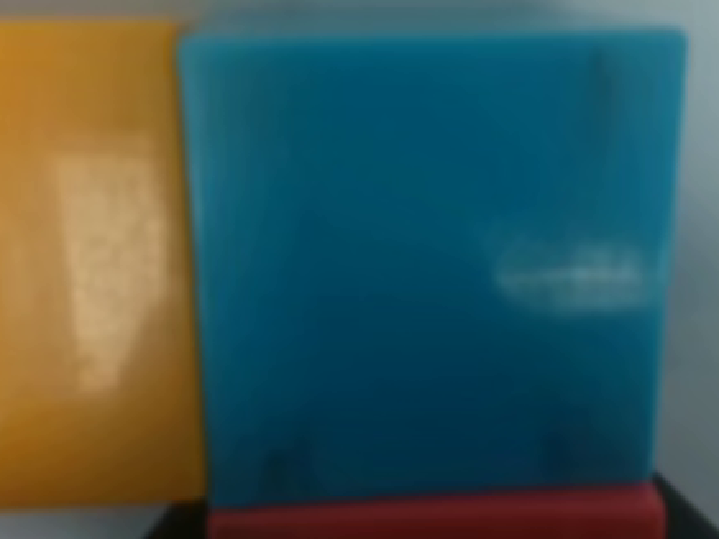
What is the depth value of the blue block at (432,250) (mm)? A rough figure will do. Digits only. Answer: 86
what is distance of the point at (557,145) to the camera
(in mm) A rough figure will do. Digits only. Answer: 84
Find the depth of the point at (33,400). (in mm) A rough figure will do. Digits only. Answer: 90
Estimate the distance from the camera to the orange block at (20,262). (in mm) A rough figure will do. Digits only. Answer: 88
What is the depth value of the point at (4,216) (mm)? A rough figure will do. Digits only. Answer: 87
